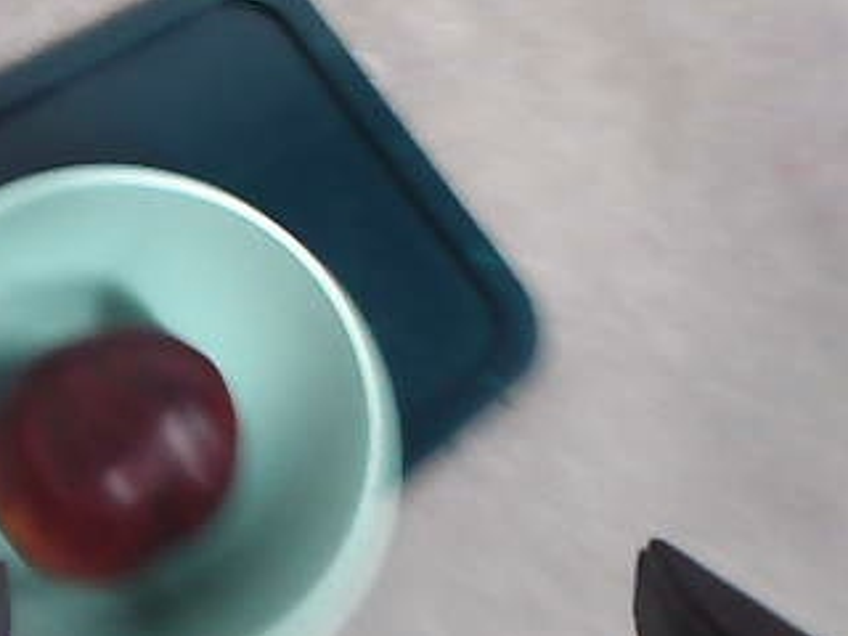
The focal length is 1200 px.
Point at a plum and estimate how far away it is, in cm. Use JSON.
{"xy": [109, 454], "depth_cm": 28.6}
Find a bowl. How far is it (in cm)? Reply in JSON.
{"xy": [335, 351], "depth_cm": 30.5}
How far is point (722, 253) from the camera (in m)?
0.42
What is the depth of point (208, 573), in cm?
31.4
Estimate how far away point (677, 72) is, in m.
0.44
